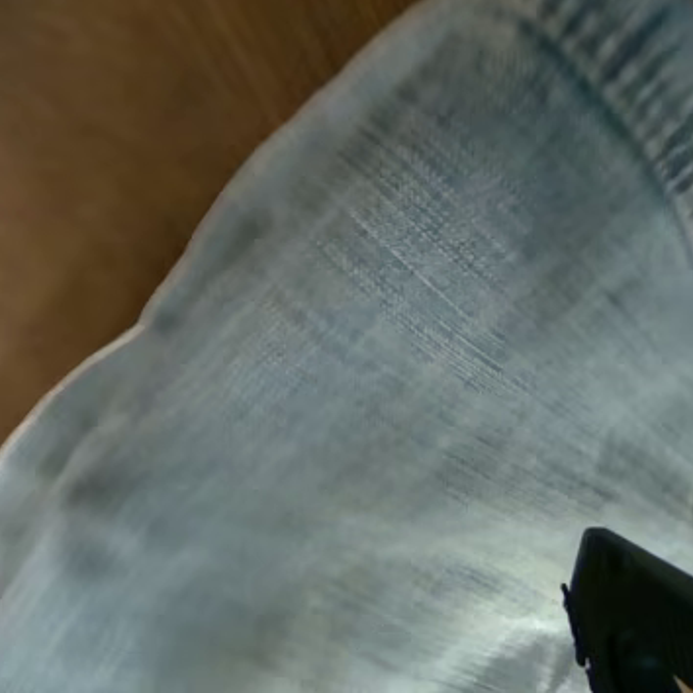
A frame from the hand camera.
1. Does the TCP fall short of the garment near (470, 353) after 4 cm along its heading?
yes
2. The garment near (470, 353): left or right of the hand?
In this image, the garment near (470, 353) sits on the gripper's right.
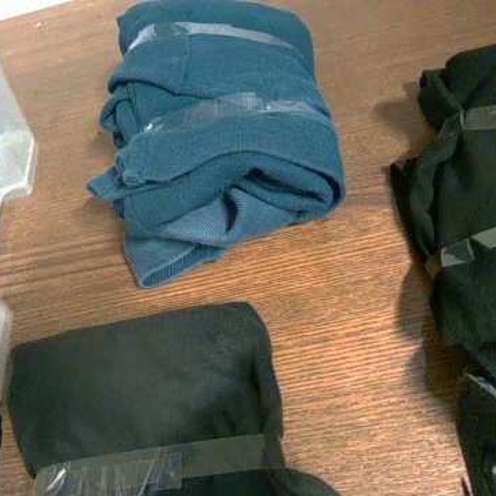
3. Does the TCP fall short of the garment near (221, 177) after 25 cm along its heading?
no
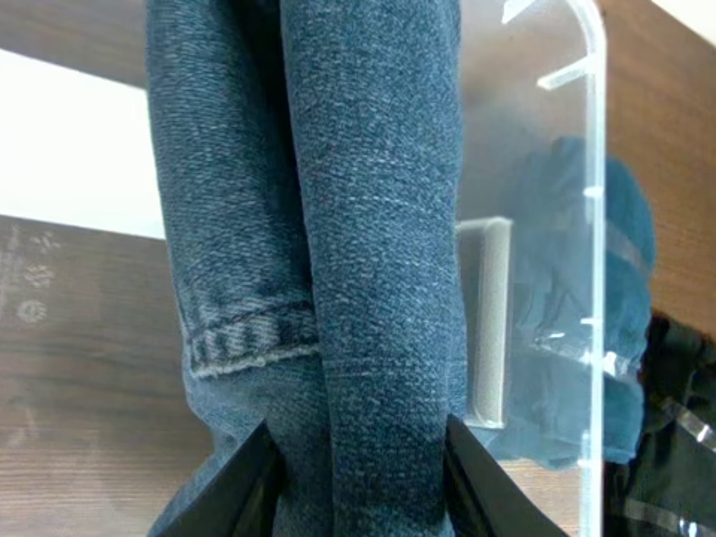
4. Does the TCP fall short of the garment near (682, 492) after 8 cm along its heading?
yes
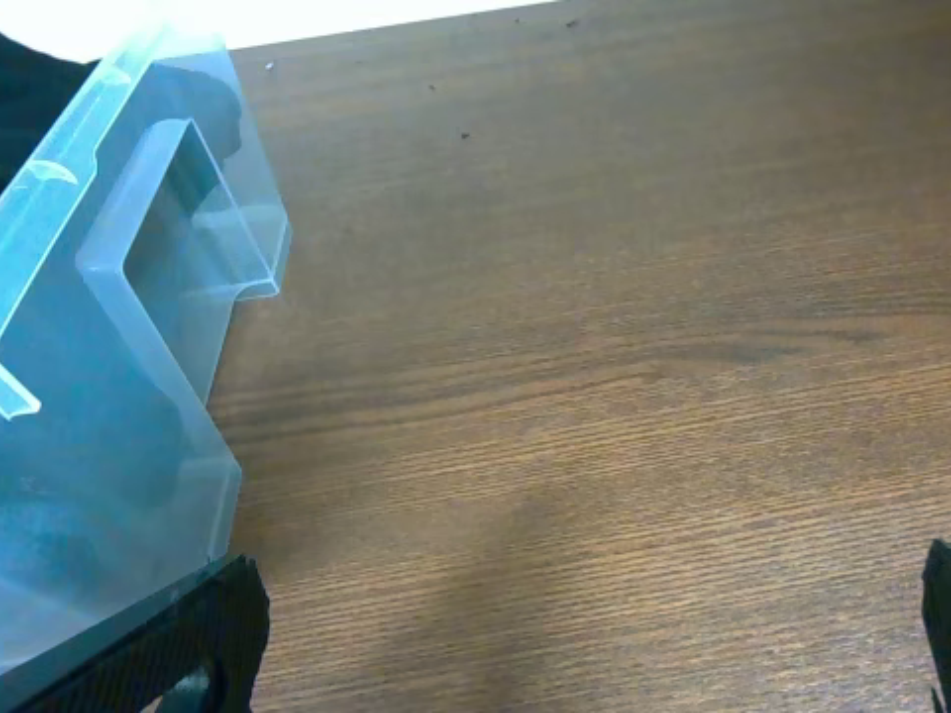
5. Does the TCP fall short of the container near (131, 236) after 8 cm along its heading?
yes
